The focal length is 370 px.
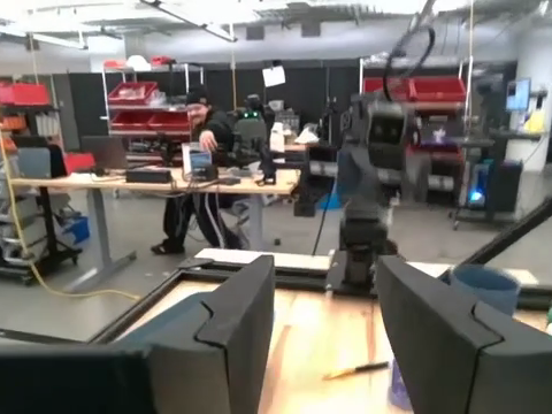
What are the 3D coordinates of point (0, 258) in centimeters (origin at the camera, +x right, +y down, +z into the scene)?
(-201.3, 37.5, 279.5)

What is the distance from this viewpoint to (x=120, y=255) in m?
3.22

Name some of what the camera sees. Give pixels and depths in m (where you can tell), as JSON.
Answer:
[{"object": "dark blue cup", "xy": [484, 286]}, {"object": "wooden table", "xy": [308, 334], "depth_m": 0.586}, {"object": "person", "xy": [221, 124], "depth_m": 2.414}, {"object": "thin brush", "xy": [357, 370], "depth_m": 0.493}]

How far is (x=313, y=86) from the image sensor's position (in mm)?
4672

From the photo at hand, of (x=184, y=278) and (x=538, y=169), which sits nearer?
(x=184, y=278)

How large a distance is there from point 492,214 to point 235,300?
4.29m

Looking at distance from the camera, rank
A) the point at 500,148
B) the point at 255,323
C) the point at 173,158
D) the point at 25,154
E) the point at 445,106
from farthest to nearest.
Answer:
the point at 445,106
the point at 500,148
the point at 173,158
the point at 25,154
the point at 255,323

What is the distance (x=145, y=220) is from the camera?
4223 mm

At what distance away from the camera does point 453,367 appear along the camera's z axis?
0.06 meters

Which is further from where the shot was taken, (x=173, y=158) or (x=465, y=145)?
(x=465, y=145)

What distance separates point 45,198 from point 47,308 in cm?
81.8

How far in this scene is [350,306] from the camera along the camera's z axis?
26.18 inches

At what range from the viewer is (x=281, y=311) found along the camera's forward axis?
25.82 inches

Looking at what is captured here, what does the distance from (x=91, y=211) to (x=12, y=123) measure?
74.9 centimetres

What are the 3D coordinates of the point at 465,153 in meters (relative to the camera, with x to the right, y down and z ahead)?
(2.015, -0.570, 3.858)

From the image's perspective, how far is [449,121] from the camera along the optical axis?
13.054 ft

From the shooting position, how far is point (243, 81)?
485.6 cm

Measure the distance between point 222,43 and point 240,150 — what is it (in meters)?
3.27
